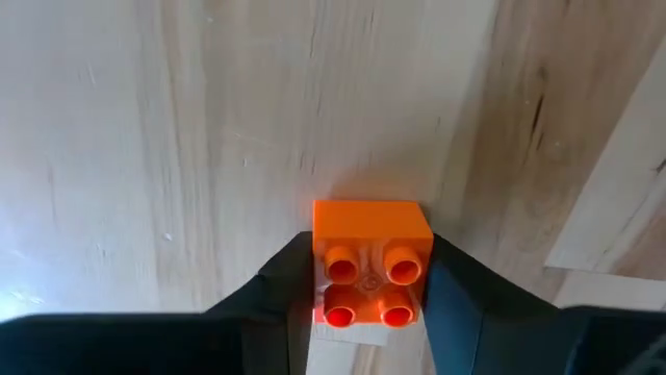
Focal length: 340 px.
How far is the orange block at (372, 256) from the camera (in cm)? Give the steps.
Real size ≈ 3.5 cm
Opposite edges: (372, 201), (372, 324)
Apparent size = 324 - 201 = 123 px
Distance = focal length · real size / apparent size = 340 · 3.5 / 123 = 9.7 cm
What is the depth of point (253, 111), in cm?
9.1
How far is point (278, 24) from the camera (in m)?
0.082
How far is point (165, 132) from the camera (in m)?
0.094
